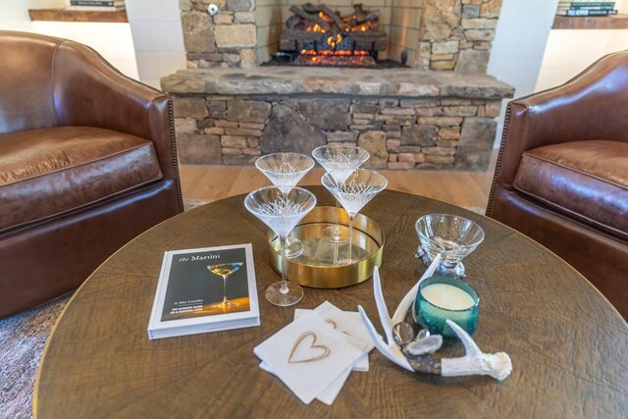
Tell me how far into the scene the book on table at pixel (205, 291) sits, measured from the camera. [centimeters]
about 88.9 cm
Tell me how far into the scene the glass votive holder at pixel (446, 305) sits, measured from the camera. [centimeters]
about 82.2 cm
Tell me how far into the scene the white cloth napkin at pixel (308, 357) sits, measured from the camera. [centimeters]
about 77.1 cm
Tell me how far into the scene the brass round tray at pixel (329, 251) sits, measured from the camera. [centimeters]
about 106.4 cm
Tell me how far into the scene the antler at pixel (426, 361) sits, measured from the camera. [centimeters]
about 75.4 cm
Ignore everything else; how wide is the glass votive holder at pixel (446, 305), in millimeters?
about 98 mm
